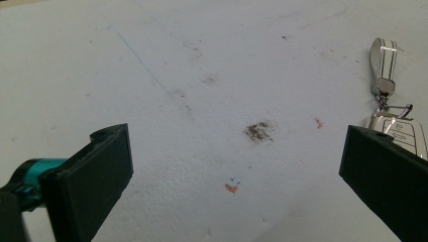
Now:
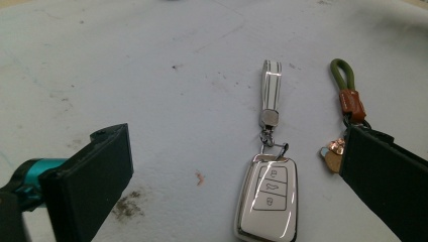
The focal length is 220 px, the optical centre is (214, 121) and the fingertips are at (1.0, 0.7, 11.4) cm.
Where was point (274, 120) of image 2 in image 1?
[389, 88]
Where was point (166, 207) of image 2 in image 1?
[291, 139]
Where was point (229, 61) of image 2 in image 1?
[335, 38]
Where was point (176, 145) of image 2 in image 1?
[294, 95]
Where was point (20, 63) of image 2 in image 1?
[158, 21]
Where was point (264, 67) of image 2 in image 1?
[375, 45]
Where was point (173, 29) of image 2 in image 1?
[278, 9]
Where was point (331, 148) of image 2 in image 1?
out of view
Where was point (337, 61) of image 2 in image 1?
out of view
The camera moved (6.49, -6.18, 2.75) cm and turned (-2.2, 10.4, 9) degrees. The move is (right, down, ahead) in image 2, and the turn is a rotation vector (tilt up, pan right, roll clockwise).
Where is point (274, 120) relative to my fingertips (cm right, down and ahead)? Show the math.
Same point in image 1: (389, 88)
Lens distortion: small
With the camera's turn undone = (389, 88) rotated by (2.2, -10.4, -9) degrees = (326, 62)
Shift in y = 62 - 120 = -58 px
Pixels from centre = 62 - 121 = -59 px
Depth = (focal length * move down - pixels from centre * move ahead) / shift = (220 * (-6.18) - (-59) * 2.75) / (-58) = (-1359.6 - (-162.25)) / (-58) = -1197.35 / (-58) = 20.6 cm
Right of the camera = (x - centre x) * depth / focal length = (274 - 214) * 20.6 / 220 = 5.6 cm
Down from the camera = (y - centre y) * depth / focal length = (120 - 121) * 20.6 / 220 = -0.1 cm
From the fingertips = (right, down, depth) - fingertips = (5.6, -0.1, 20.6) - (1.0, 0.7, 11.4) = (4.6, -0.8, 9.2) cm
Would the fingertips close on that exact spot? no
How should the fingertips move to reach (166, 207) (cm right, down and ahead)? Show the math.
Same point in image 1: (291, 139)
Lens distortion: small
With the camera's turn undone = (291, 139) rotated by (2.2, -10.4, -9) degrees = (250, 121)
Shift in y = 121 - 207 = -86 px
Pixels from centre = 121 - 121 = 0 px
Depth = (focal length * move down - pixels from centre * move ahead) / shift = (220 * (-6.18) - 0 * 2.75) / (-86) = (-1359.6 - 0) / (-86) = -1359.6 / (-86) = 15.8 cm
Right of the camera = (x - centre x) * depth / focal length = (166 - 214) * 15.8 / 220 = -3.4 cm
Down from the camera = (y - centre y) * depth / focal length = (207 - 121) * 15.8 / 220 = 6.2 cm
From the fingertips = (right, down, depth) - fingertips = (-3.4, 6.2, 15.8) - (1.0, 0.7, 11.4) = (-4.4, 5.5, 4.4) cm
Would the fingertips close on that exact spot? no
